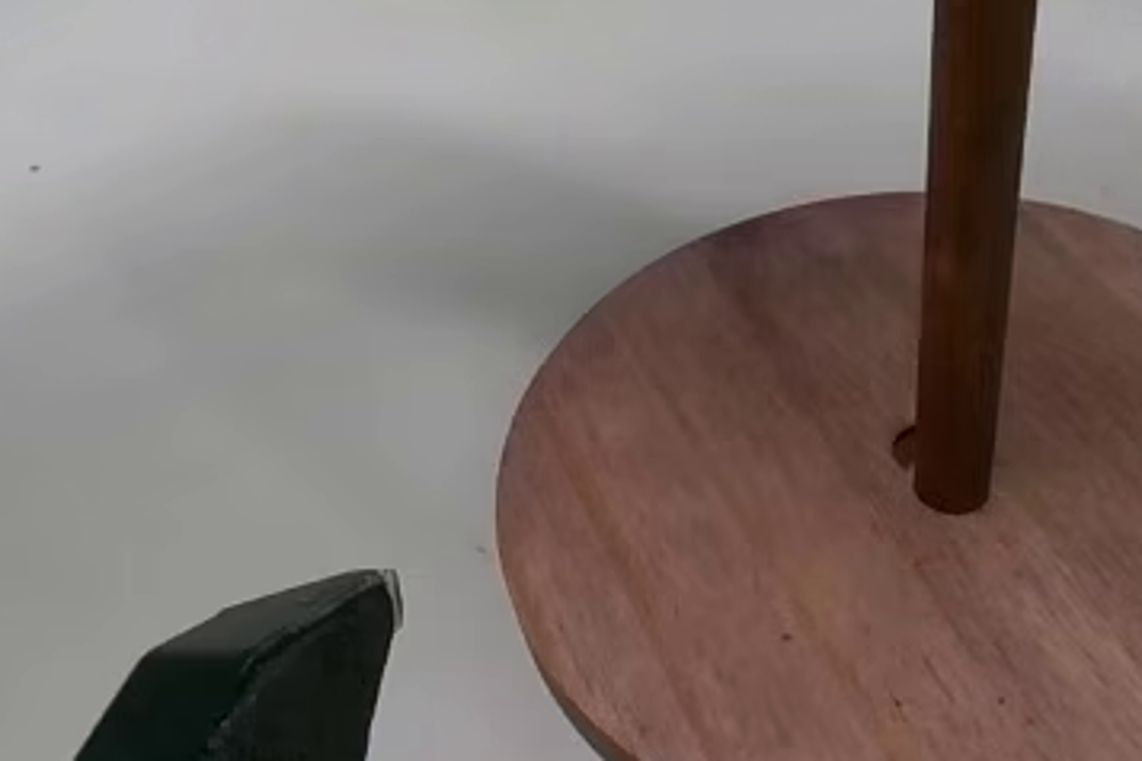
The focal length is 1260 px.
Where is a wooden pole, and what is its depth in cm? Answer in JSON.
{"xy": [948, 366], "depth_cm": 17.4}
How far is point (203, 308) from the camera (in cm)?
26.2
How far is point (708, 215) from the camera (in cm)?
27.1
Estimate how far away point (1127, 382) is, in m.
0.209
